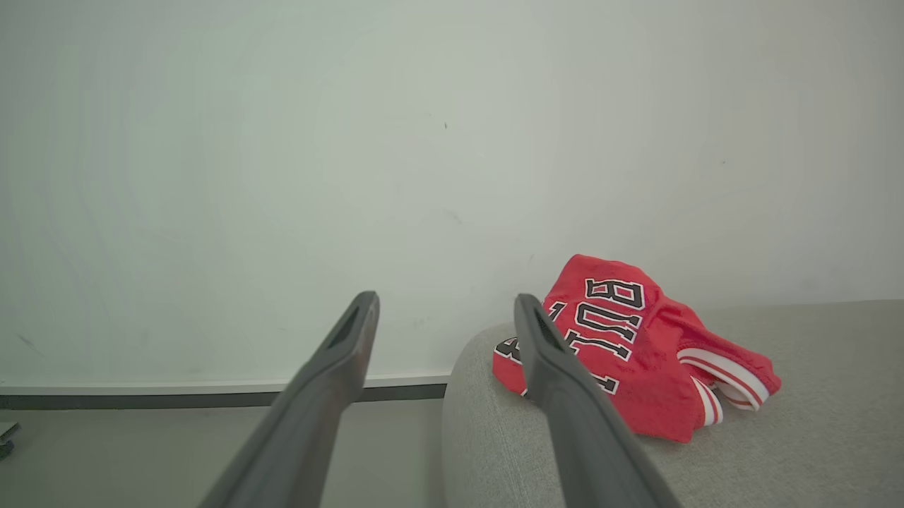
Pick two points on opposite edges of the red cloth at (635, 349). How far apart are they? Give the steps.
Real size ≈ 18.4 cm
Endpoints: (551, 291), (722, 410)
Size in pixels = √((722 - 551)² + (410 - 291)²) = 208 px
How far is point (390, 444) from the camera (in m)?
0.699
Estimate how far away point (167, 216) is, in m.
0.611
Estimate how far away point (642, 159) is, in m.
0.650
